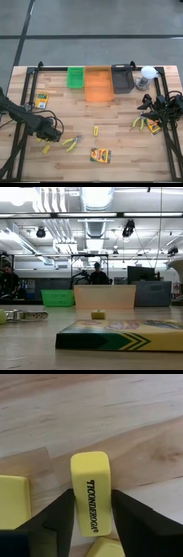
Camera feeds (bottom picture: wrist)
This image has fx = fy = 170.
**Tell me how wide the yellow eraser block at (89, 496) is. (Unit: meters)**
0.021 meters

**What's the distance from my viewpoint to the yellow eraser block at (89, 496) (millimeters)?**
98 millimeters

